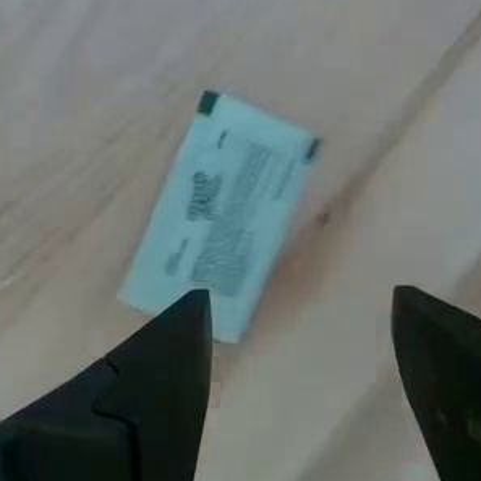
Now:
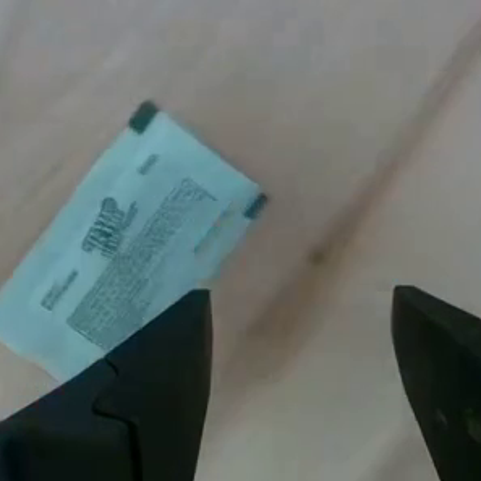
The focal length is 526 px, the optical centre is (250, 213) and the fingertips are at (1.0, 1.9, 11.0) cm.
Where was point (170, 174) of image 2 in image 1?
[240, 142]
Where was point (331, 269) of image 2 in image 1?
[342, 225]
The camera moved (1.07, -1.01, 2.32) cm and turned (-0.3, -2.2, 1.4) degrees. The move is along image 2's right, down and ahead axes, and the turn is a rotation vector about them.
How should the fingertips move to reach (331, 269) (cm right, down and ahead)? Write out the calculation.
In image 1: (342, 225)
Lens distortion: small
With the camera's turn undone = (342, 225) rotated by (0.3, 2.2, -1.4) degrees = (363, 220)
Shift in y = 220 - 269 = -49 px
Pixels from centre = 220 - 213 = 7 px
Depth = (focal length * move down - pixels from centre * move ahead) / shift = (526 * (-1.01) - 7 * 2.32) / (-49) = (-531.26 - 16.24) / (-49) = -547.5 / (-49) = 11.2 cm
Right of the camera = (x - centre x) * depth / focal length = (331 - 250) * 11.2 / 526 = 1.7 cm
Down from the camera = (y - centre y) * depth / focal length = (269 - 213) * 11.2 / 526 = 1.2 cm
From the fingertips = (right, down, depth) - fingertips = (1.7, 1.2, 11.2) - (1.0, 1.9, 11.0) = (0.7, -0.7, 0.2) cm
Would closing now pinch that exact spot? yes
